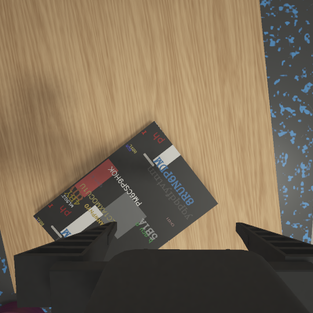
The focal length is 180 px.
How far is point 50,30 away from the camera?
25.0cm

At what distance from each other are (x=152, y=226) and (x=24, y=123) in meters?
0.23

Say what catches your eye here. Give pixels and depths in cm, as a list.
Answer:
- book (132,196): 25.1 cm

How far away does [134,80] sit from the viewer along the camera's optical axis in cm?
25.0

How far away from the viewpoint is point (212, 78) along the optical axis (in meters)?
0.24

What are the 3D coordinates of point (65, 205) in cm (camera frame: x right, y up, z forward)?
(-12.4, -6.7, 25.6)

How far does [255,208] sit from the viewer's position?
0.841ft

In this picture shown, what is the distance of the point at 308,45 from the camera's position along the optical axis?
0.776 feet

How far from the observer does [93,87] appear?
0.25 m

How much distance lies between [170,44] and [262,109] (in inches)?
6.12

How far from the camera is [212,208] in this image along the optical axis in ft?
0.85

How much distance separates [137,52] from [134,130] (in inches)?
4.17

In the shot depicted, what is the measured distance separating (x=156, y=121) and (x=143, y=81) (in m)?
0.06

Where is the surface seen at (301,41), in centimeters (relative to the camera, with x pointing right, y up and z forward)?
(20.0, 15.7, 23.6)

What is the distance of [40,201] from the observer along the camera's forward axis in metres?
0.27
